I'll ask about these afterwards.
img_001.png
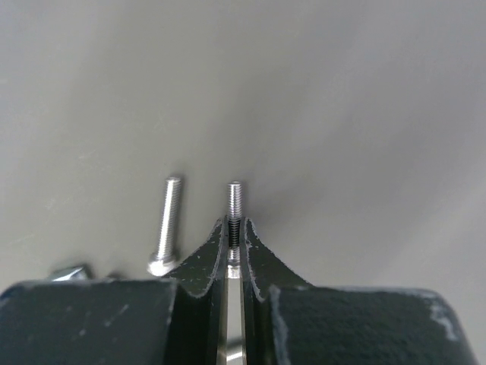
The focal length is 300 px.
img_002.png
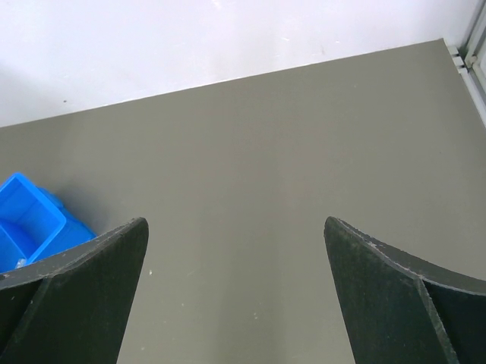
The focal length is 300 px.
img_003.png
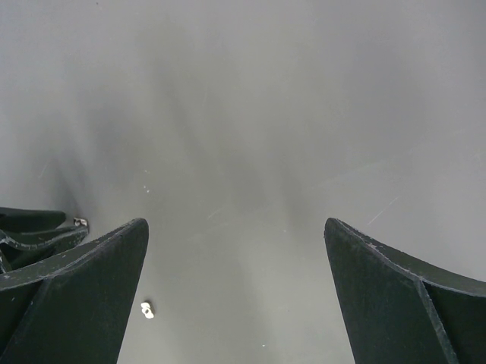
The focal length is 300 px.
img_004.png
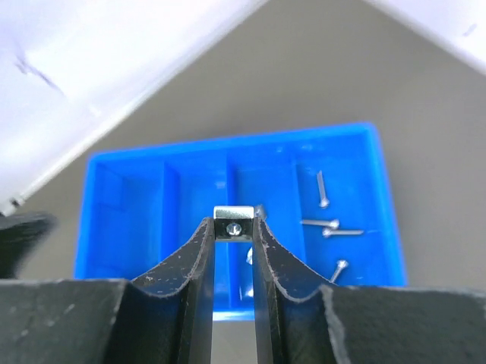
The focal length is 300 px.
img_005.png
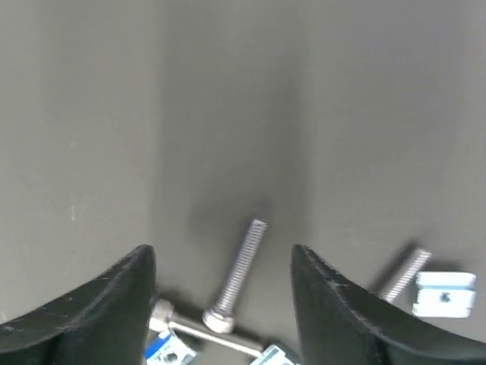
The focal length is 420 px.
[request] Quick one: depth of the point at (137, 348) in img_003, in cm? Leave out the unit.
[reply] 29.1
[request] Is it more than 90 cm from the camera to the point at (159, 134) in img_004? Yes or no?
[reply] No
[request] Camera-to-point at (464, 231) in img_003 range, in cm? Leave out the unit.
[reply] 23.2
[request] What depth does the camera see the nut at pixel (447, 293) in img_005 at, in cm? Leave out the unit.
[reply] 16.1
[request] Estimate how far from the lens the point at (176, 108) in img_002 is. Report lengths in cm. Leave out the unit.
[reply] 64.2
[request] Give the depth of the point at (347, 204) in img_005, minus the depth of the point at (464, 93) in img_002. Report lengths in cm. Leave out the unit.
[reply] -31.2
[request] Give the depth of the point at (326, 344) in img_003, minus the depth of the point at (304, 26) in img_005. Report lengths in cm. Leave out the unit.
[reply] 11.2
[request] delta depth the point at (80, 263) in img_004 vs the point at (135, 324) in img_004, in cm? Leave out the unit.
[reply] 30.1
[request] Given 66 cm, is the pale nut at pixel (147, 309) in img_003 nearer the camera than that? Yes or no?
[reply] Yes
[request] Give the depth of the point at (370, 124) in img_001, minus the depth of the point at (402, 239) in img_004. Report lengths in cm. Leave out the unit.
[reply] -22.3
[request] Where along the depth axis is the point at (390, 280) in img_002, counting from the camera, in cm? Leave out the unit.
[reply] 8.5
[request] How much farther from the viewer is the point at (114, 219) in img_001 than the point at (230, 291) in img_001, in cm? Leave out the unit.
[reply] 6.5
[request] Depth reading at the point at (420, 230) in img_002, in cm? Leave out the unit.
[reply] 39.1
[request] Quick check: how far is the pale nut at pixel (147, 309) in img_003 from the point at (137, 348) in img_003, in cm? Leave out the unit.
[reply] 4.3
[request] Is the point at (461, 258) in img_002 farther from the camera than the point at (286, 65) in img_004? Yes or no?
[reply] No
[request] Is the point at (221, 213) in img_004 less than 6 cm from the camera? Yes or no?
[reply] No
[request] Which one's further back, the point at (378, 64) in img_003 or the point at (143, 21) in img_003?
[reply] point at (143, 21) in img_003
